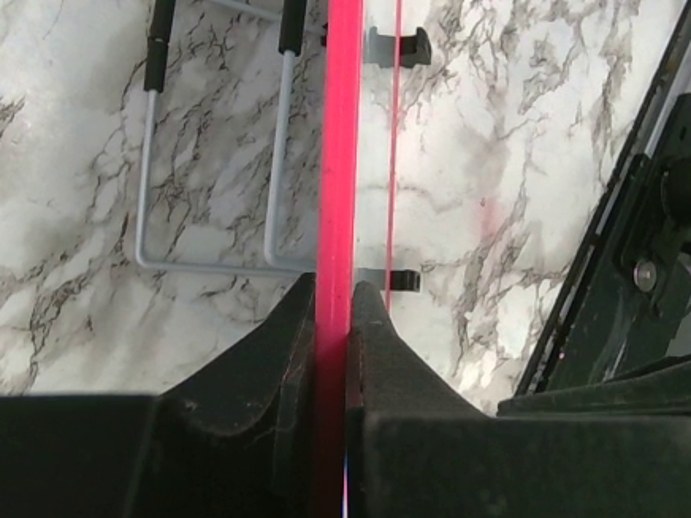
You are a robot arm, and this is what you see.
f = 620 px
Prompt: From the camera, how far is the spot at pixel (133, 170)? No need to be exact.
Response: around 32 cm

Prompt: Tell me how far into the scene the spot at pixel (229, 224) sits, measured from the camera. No need to be exact.
Response: around 35 cm

Prompt: hey which is further back, the spot at pixel (539, 48) or the spot at pixel (41, 37)
Response: the spot at pixel (539, 48)

